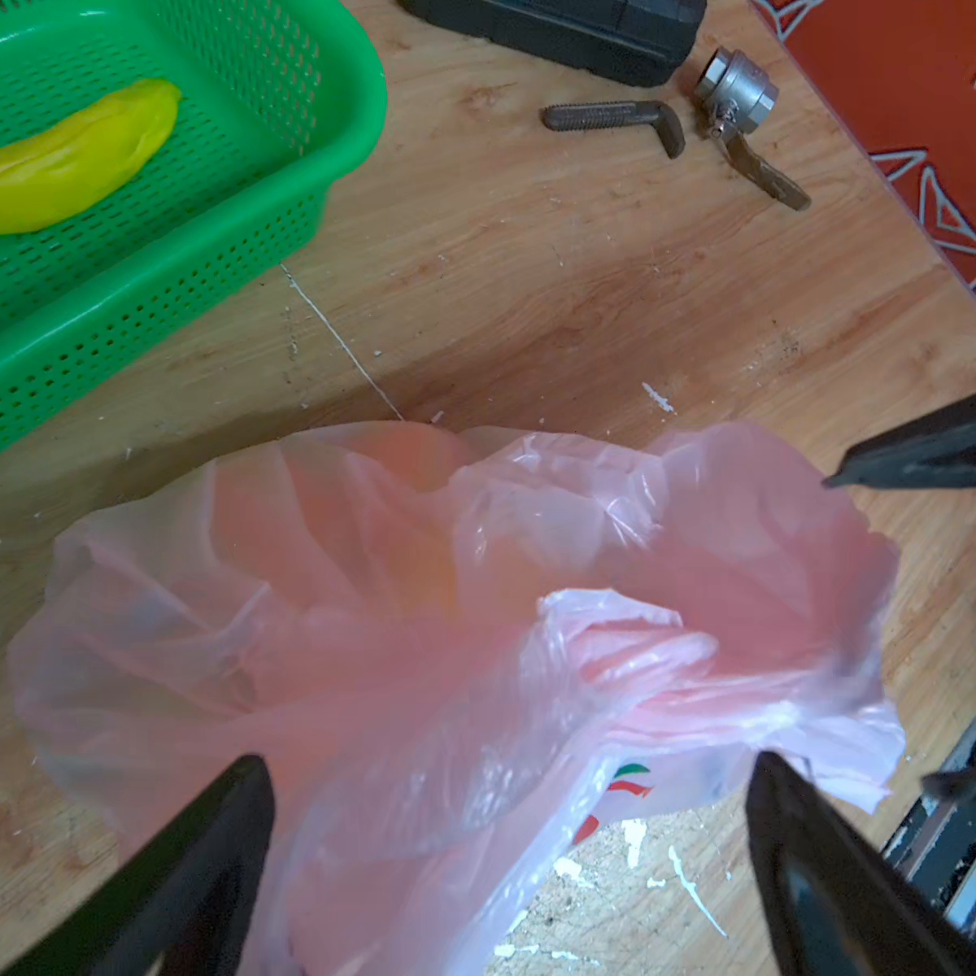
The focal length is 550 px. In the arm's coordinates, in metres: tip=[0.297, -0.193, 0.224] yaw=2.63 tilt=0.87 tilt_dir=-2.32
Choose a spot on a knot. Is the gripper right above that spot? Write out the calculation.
Knot: pixel (630, 655)
Going straight down, the gripper lands at: (395, 727)
Error right in the image ≈ 0.038 m
Error up in the image ≈ 0.022 m
Image right, in the arm's axes = (cos(yaw), sin(yaw)) = (cos(2.63), sin(2.63)) = (-0.872, 0.490)
Image up, in the arm's axes = (-sin(yaw), cos(yaw)) = (-0.490, -0.872)
Move = error right × image right + error up × image up = 0.038 × (-0.872, 0.490) + 0.022 × (-0.490, -0.872) = (-0.044, -0.001) m
Target = tip + move = (0.297, -0.193) + (-0.044, -0.001) = (0.253, -0.194) m
Length of the move = √((-0.044)² + (-0.001)²) = 0.044 m
Lined up (within 0.02 m)? 0.044 ≥ 0.02, so no
